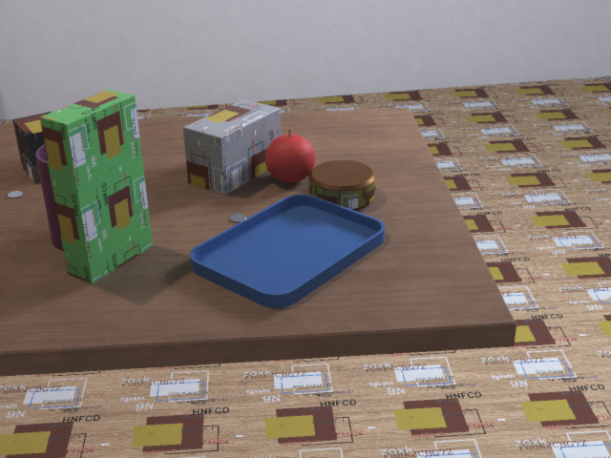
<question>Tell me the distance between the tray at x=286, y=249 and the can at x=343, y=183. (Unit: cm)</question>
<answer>12.8</answer>
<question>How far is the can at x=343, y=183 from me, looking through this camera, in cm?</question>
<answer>104.9</answer>
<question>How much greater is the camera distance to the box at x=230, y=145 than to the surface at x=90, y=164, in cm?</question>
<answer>21.2</answer>
